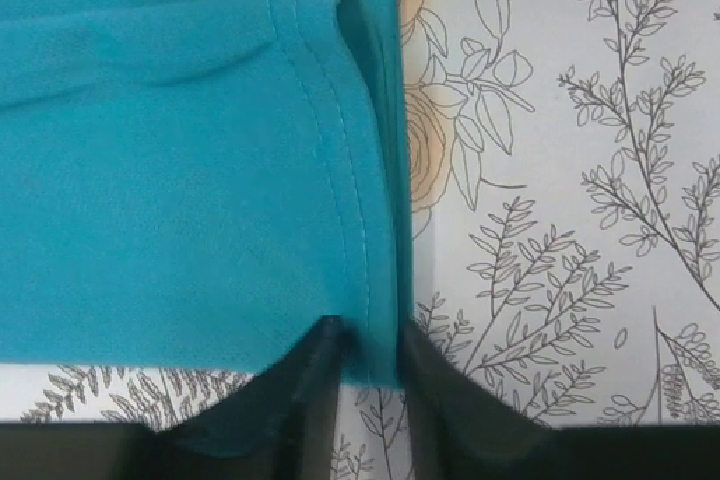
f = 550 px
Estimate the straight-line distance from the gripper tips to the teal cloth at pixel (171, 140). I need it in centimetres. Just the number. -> 7.6
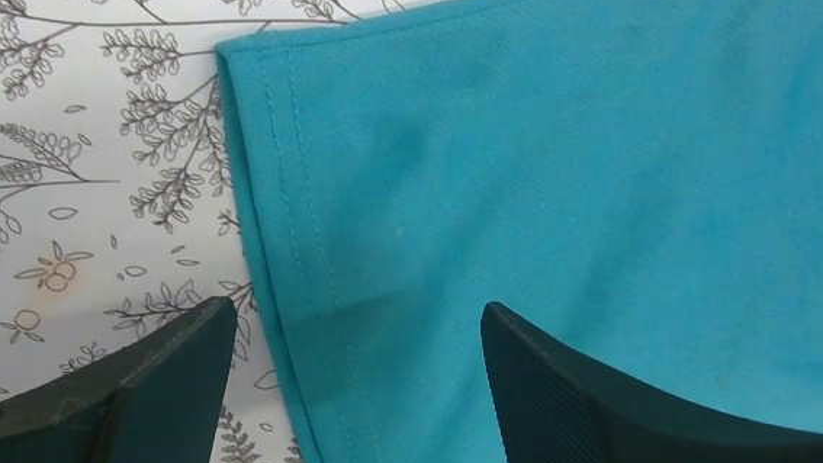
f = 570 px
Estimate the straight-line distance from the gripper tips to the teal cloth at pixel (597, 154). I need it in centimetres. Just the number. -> 9.5
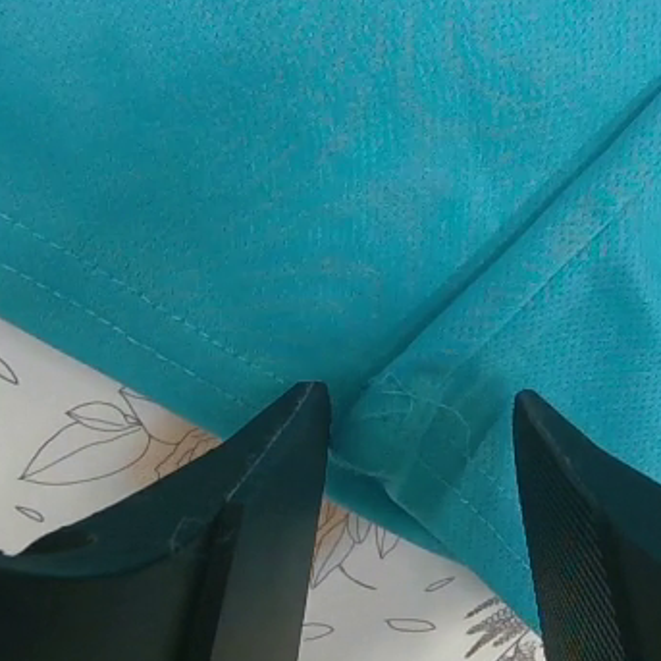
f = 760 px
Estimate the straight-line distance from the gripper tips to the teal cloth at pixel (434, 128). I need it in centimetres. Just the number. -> 5.2
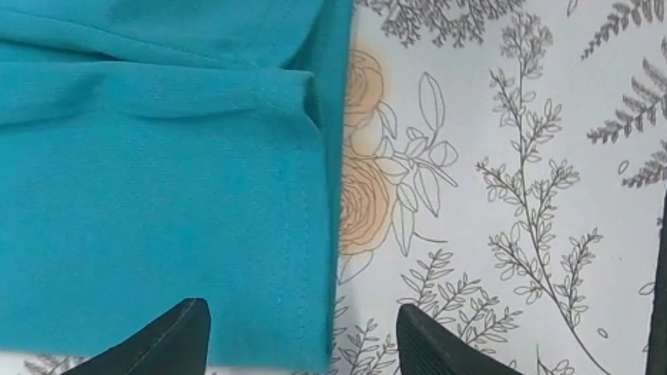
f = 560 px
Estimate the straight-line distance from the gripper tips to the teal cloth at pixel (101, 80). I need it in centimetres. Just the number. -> 10.8
